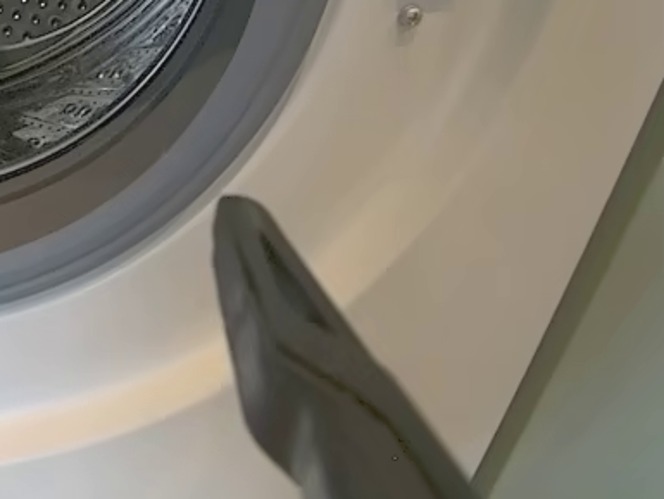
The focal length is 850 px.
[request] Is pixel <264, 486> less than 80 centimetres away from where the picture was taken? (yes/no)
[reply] Yes
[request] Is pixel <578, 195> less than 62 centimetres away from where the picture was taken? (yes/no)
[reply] Yes
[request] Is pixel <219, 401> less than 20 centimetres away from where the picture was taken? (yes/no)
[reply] No
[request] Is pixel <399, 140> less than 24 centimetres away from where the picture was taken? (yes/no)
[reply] No
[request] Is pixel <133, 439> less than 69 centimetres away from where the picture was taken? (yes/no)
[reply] Yes
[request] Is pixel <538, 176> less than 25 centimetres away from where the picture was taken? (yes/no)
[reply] No
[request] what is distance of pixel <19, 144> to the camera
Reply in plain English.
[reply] It's about 39.4 centimetres away.
